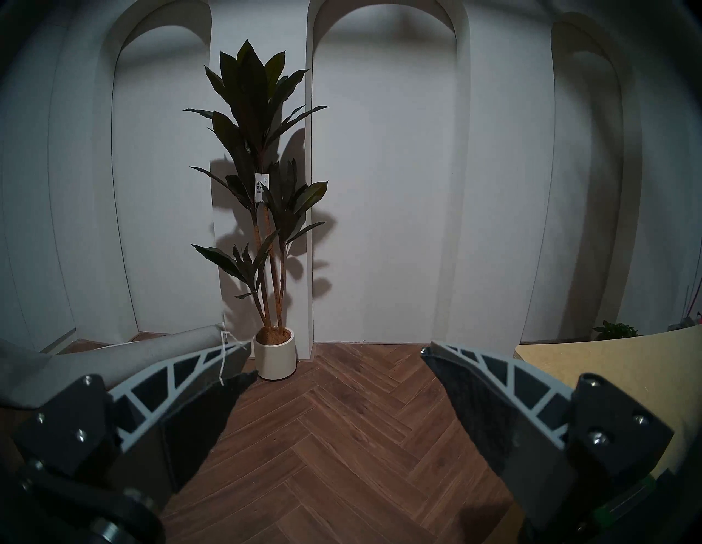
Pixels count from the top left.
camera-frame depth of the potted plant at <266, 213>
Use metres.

1.21 meters

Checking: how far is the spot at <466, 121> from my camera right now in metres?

1.25 meters

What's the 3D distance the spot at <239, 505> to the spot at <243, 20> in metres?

2.03 meters

